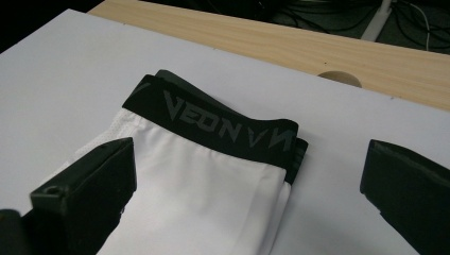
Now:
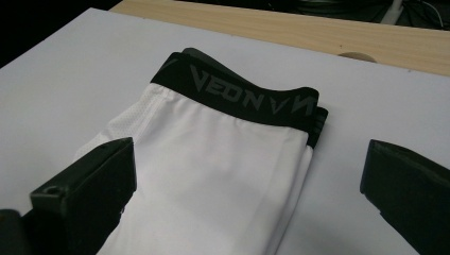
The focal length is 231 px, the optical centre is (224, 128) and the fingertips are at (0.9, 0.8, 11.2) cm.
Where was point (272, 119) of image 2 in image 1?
[249, 153]
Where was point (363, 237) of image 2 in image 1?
out of view
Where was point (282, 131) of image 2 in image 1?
[259, 167]
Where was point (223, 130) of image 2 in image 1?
[197, 162]
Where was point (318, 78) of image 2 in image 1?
[300, 102]
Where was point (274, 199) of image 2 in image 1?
[250, 239]
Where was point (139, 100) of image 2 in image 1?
[109, 128]
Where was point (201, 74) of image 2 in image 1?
[175, 101]
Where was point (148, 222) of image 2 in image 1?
out of view
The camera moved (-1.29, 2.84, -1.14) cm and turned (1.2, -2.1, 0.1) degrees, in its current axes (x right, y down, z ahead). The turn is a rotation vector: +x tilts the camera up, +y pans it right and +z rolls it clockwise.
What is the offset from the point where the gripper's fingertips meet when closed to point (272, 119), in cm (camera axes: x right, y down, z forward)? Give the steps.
In image 1: (249, 153)
Lens distortion: small
Corrected for the turn = (249, 153) rotated by (-1.2, 2.1, -0.1) degrees = (258, 158)
Shift in y = 158 − 119 = 39 px
Pixels from centre = 158 − 128 = 30 px
Depth = (focal length × move down − pixels from centre × move ahead) ÷ shift = (231 × 2.84 − 30 × (-1.14)) ÷ 39 = (656.04 − (-34.2)) ÷ 39 = 690.24 ÷ 39 = 17.7 cm
Right of the camera = (x − centre x) × depth ÷ focal length = (272 − 224) × 17.7 ÷ 231 = 3.7 cm
Down from the camera = (y − centre y) × depth ÷ focal length = (119 − 128) × 17.7 ÷ 231 = -0.7 cm
From the fingertips = (right, down, depth) − fingertips = (3.7, -0.7, 17.7) − (0.9, 0.8, 11.2) = (2.8, -1.5, 6.5) cm
Between the fingers? no
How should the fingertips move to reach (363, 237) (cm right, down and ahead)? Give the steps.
In image 1: out of view, so can't triangulate
Depth by eye ≈ 13.6 cm
Right of the camera = (x − centre x) × depth ÷ focal length = (363 − 224) × 13.6 ÷ 231 = 8.2 cm
Down from the camera = (y − centre y) × depth ÷ focal length = (237 − 128) × 13.6 ÷ 231 = 6.4 cm
From the fingertips = (right, down, depth) − fingertips = (8.2, 6.4, 13.6) − (0.9, 0.8, 11.2) = (7.3, 5.6, 2.4) cm
Between the fingers? no
